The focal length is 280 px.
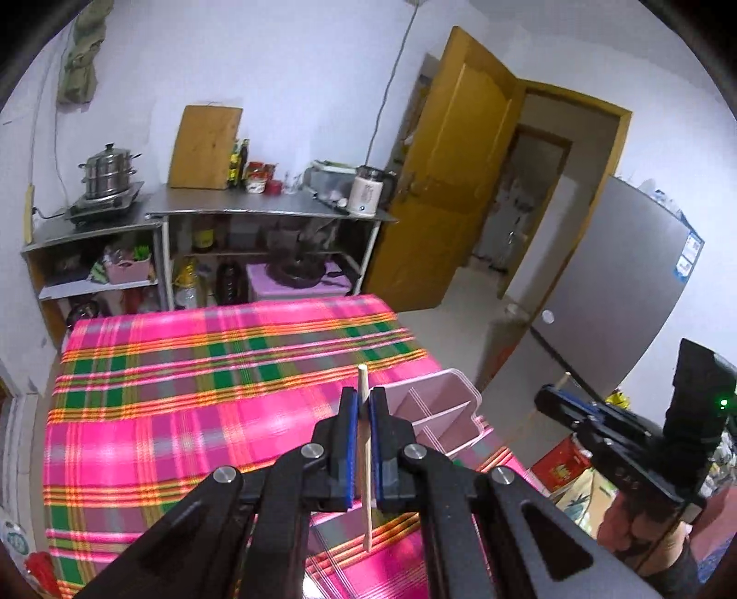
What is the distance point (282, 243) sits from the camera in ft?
4.902

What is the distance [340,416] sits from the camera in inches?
3.79

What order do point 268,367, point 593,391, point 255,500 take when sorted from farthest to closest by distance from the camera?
point 593,391 > point 268,367 > point 255,500

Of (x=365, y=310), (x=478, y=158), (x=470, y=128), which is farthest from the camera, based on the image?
(x=478, y=158)

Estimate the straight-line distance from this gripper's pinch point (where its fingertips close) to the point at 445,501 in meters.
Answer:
0.075

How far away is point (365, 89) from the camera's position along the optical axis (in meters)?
1.233

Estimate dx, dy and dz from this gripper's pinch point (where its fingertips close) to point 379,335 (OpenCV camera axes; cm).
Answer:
(3.2, -0.5, 49.2)

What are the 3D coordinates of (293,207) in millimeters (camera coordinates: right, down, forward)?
(-325, -513, 1170)

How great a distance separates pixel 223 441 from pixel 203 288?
53.10 inches

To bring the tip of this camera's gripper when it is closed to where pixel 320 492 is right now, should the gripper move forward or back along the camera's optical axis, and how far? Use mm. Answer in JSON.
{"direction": "back", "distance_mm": 63}

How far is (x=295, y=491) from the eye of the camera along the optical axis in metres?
0.062

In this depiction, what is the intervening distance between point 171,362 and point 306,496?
1.492 ft

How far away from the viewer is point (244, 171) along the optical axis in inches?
48.15

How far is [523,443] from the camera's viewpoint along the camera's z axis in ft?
3.815

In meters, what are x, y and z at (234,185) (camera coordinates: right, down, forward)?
(-0.678, -0.707, 1.232)

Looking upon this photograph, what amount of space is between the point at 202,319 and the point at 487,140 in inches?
73.14

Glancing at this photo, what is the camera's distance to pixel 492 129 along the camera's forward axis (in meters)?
1.380

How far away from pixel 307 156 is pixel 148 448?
5.127ft

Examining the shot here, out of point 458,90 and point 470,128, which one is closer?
point 458,90

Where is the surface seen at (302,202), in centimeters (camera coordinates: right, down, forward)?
(-30.7, -57.8, 126.8)

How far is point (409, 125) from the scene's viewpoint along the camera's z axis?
138.6cm

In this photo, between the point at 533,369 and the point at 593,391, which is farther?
the point at 533,369

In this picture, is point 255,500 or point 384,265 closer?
point 255,500

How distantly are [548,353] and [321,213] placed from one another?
116.8 cm

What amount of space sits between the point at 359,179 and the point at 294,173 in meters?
0.454

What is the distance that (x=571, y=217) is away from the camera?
6.822ft

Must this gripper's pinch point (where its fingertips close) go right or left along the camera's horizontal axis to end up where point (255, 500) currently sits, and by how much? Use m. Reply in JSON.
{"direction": "left", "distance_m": 0.029}
